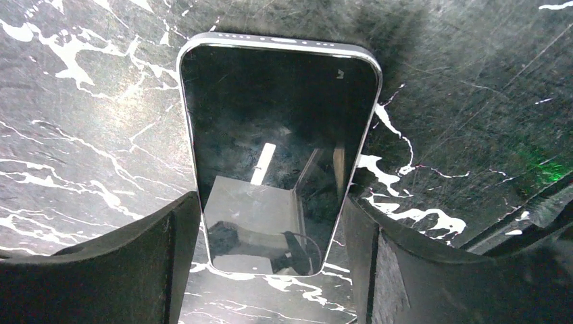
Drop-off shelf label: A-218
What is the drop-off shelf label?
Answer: A-218
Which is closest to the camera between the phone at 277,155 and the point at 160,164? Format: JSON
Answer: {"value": "phone at 277,155"}
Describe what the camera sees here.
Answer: A flat device with a glossy black face and a silver rim lies on a dark, marble-patterned surface with white veins. Two dark gripper fingers reach in from the bottom of the view, on either side of its lower end. There is a small green glow at the right side.
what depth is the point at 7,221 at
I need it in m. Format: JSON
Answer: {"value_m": 0.195}
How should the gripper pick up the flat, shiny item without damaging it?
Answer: Grip it gently by its side edges and avoid pressing on the glossy face.
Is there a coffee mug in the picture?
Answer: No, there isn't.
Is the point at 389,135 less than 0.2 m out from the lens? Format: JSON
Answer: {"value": true}
